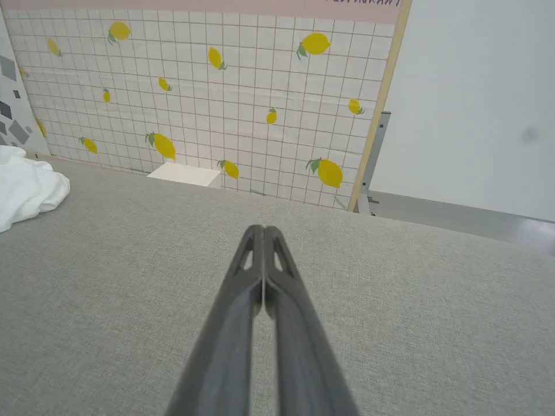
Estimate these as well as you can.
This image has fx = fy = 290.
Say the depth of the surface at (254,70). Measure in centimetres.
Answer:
Around 81.2 cm.
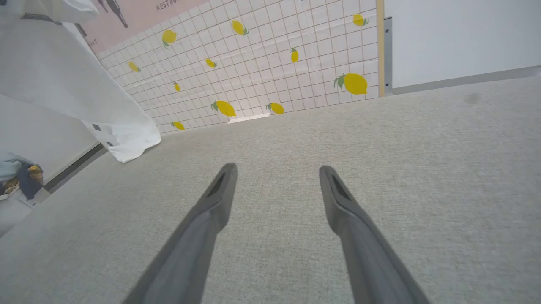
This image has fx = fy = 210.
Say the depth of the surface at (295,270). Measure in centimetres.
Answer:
Around 15.3 cm.
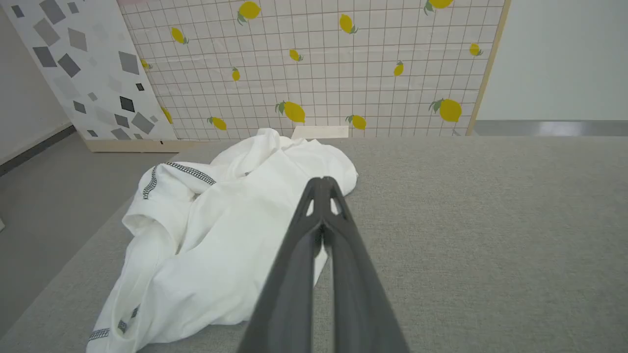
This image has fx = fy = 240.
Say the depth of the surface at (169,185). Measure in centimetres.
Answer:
Around 25.3 cm.
